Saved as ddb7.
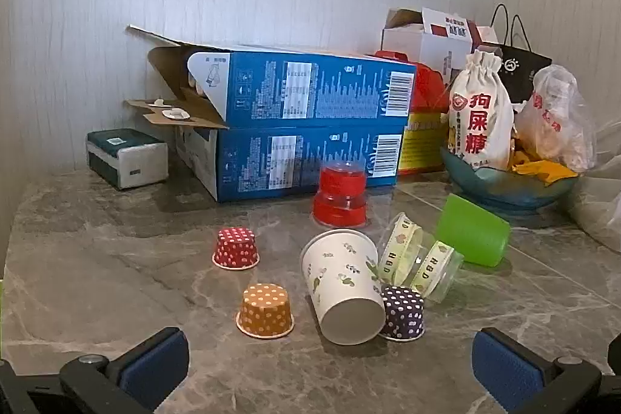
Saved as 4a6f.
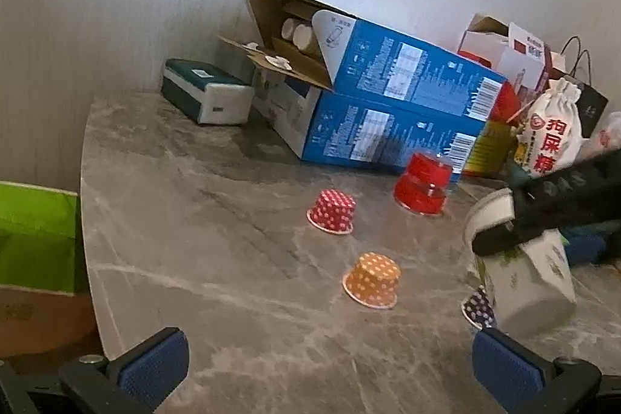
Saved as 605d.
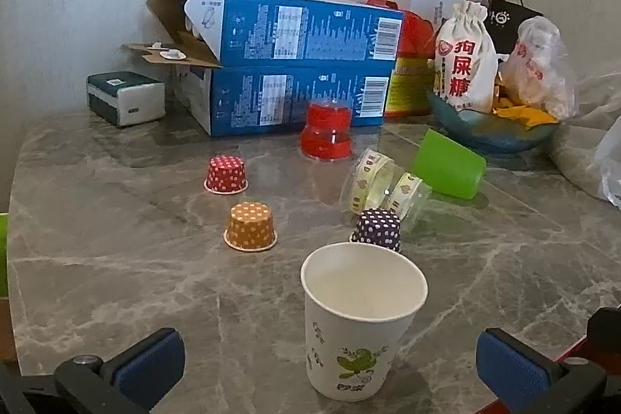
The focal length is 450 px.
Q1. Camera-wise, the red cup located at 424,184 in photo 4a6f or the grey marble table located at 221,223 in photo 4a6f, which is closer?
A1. the grey marble table

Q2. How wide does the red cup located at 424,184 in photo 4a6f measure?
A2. About 6.3 cm across.

